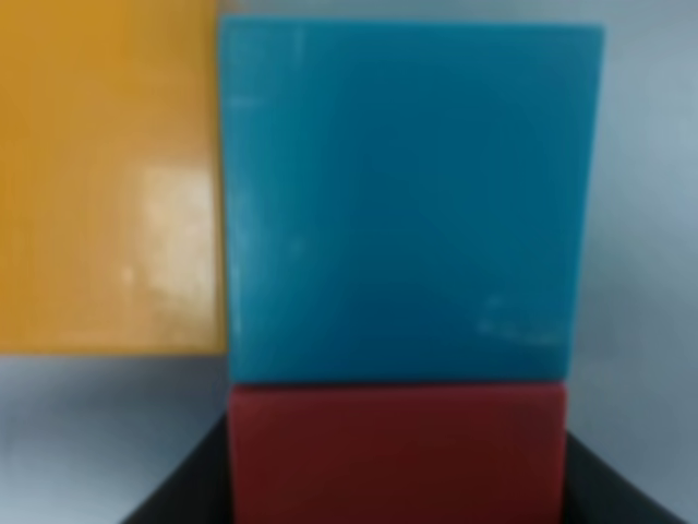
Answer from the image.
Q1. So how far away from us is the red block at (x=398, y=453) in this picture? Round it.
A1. 3 in

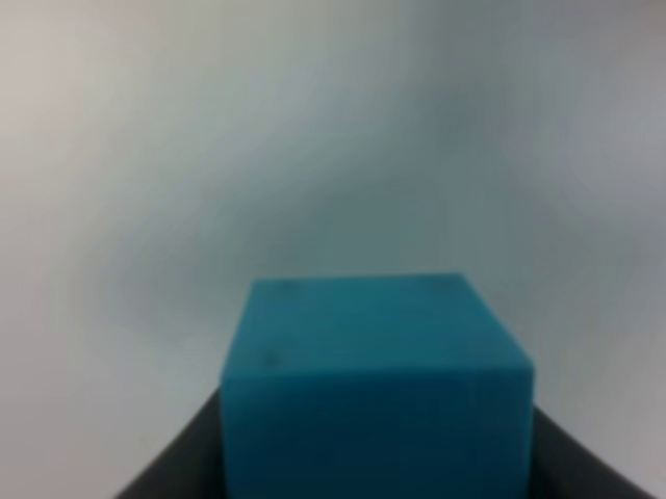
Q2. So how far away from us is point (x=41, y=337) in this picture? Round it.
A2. 7 in

